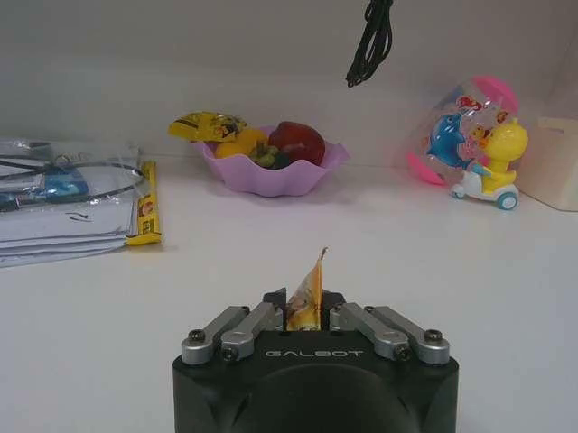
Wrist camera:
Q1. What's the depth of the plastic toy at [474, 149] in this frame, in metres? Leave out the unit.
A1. 0.519

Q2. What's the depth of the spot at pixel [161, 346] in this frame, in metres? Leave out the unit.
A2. 0.216

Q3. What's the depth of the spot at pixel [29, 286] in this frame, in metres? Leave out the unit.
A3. 0.253

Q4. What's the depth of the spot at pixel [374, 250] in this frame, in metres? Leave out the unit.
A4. 0.356

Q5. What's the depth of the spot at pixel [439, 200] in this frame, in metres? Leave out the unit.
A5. 0.512

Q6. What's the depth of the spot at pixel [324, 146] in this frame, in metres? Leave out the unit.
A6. 0.511

